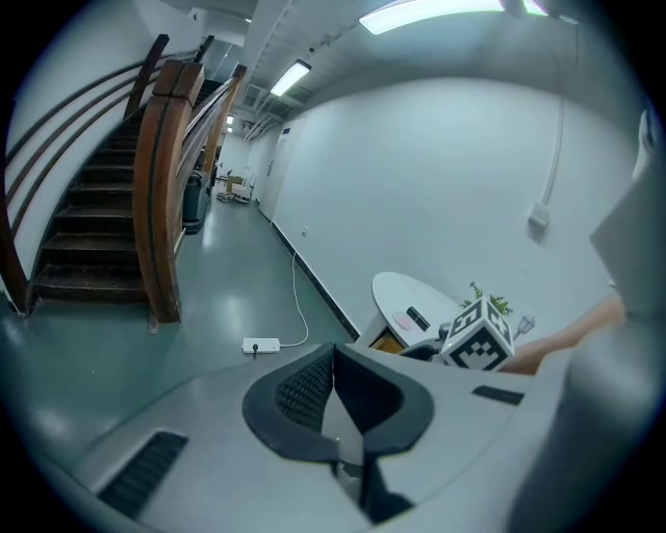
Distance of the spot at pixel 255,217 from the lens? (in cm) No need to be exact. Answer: ~289 cm
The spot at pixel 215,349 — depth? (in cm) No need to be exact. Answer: ~74 cm
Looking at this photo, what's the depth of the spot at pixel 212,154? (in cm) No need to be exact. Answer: ~166 cm
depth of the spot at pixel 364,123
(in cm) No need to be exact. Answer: ~117 cm
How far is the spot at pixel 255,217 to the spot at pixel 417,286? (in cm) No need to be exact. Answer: ~314 cm
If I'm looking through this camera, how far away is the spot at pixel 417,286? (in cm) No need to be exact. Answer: ~64 cm
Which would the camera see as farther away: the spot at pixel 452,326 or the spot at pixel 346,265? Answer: the spot at pixel 346,265
